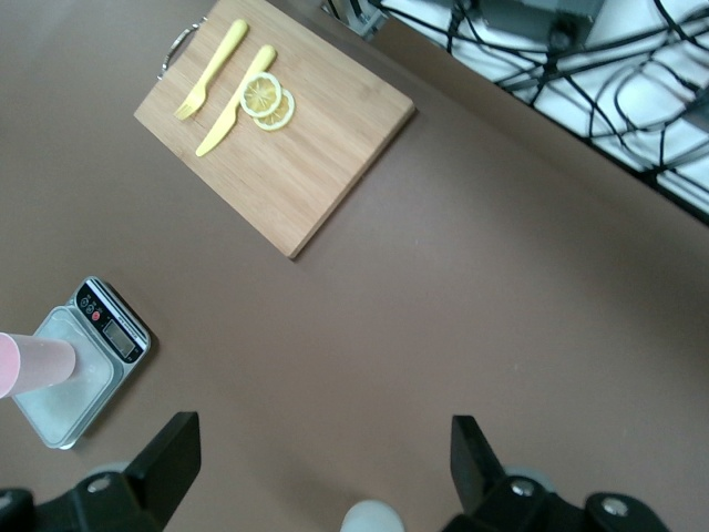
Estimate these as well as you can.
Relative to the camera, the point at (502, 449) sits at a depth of 451 mm.
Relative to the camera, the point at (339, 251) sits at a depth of 524 mm.
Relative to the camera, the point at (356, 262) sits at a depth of 517 mm.
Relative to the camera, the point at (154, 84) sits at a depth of 629 mm.
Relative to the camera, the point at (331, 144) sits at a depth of 524 mm.
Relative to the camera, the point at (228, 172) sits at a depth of 558 mm.
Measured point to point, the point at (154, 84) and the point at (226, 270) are 311 mm apart.
